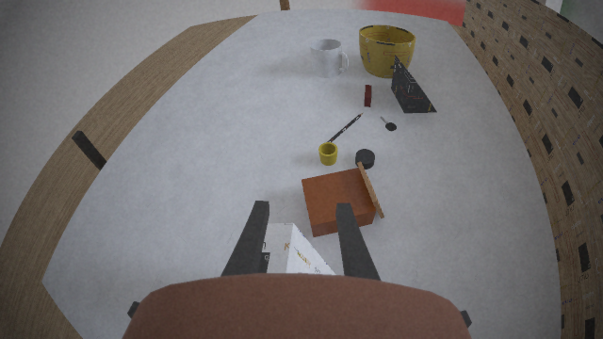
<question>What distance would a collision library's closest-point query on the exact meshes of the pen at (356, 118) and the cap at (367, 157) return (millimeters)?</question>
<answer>67</answer>
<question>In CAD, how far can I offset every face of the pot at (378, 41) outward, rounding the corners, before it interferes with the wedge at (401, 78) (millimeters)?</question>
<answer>36</answer>
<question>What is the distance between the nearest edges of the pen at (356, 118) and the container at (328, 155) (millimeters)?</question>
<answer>15</answer>
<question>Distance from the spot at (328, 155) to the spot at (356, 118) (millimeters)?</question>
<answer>157</answer>
